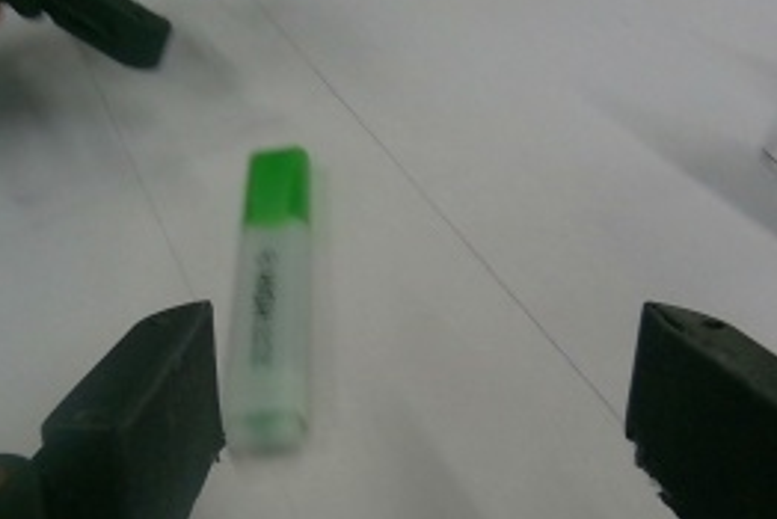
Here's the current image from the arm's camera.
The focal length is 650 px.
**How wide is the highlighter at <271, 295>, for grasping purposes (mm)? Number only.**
27

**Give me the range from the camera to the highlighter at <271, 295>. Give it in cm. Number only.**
20.6

